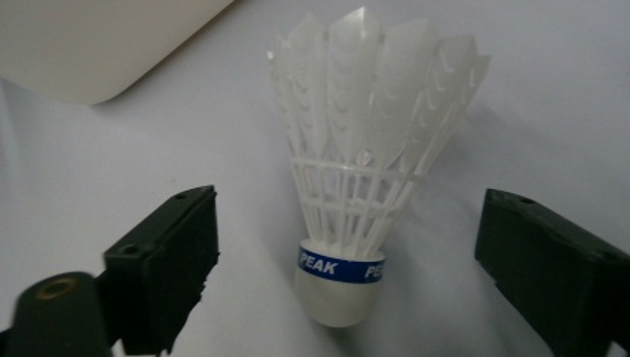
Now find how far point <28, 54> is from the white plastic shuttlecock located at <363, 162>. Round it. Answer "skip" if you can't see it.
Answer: 14 cm.
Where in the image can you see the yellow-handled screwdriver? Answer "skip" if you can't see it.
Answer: skip
